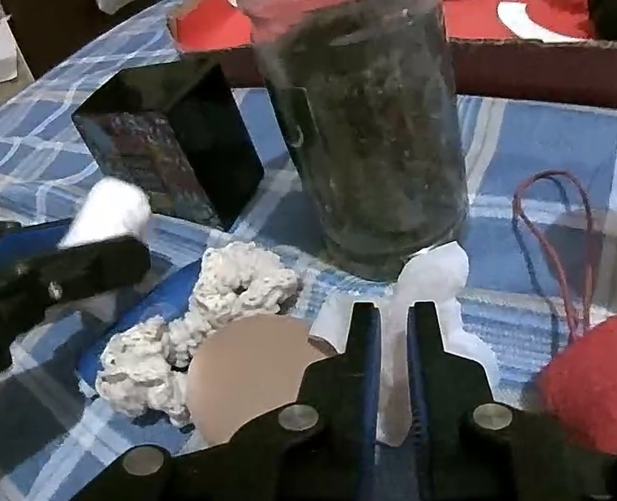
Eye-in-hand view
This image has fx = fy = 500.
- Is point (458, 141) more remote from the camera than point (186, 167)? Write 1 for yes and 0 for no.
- 0
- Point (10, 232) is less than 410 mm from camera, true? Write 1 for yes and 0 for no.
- 1
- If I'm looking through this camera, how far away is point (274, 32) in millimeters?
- about 120 mm
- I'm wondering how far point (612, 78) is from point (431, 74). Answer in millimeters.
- about 111 mm
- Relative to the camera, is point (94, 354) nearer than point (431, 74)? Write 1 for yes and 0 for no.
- 0
